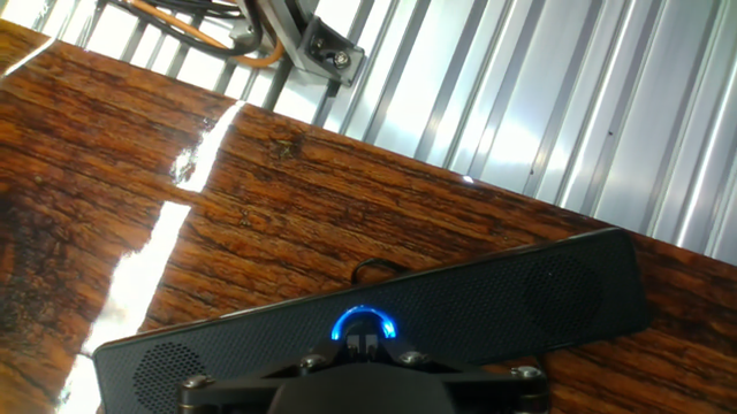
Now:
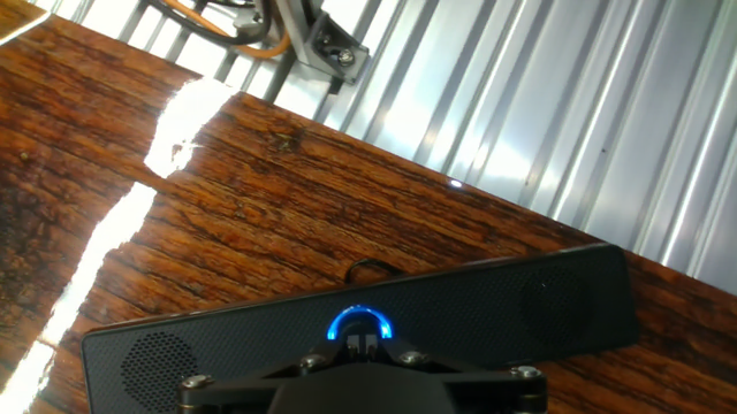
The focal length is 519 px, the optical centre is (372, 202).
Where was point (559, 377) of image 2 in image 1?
[573, 366]
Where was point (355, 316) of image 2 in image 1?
[358, 316]
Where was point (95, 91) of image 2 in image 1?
[101, 112]
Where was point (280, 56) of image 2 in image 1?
[277, 64]
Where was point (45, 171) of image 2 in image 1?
[58, 193]
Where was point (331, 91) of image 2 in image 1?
[329, 94]
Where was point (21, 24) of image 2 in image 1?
[28, 52]
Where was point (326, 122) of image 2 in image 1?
[325, 125]
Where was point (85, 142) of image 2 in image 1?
[95, 161]
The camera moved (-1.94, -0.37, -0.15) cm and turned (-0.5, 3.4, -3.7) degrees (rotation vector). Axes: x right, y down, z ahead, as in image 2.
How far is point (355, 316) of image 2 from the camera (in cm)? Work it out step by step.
Same point in image 1: (358, 316)
Lens distortion: small
Corrected for the turn = (358, 316) rotated by (0.5, -3.4, 3.7) degrees = (320, 310)
Disparity in x = 320 − 355 = -35 px
Pixels from centre = 320 − 372 = -52 px
Depth = (focal length × move right − pixels from centre × move ahead) / disparity = (519 × (-1.94) − (-52) × (-0.15)) / (-35) = (-1006.86 − 7.8) / (-35) = -1014.66 / (-35) = 29.0 cm
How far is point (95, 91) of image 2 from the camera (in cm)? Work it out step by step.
Same point in image 1: (101, 112)
Lens distortion: small
Corrected for the turn = (101, 112) rotated by (0.5, -3.4, 3.7) degrees = (67, 85)
Disparity in x = 67 − 95 = -28 px
Pixels from centre = 67 − 372 = -305 px
Depth = (focal length × move right − pixels from centre × move ahead) / disparity = (519 × (-1.94) − (-305) × (-0.15)) / (-28) = (-1006.86 − 45.75) / (-28) = -1052.61 / (-28) = 37.6 cm
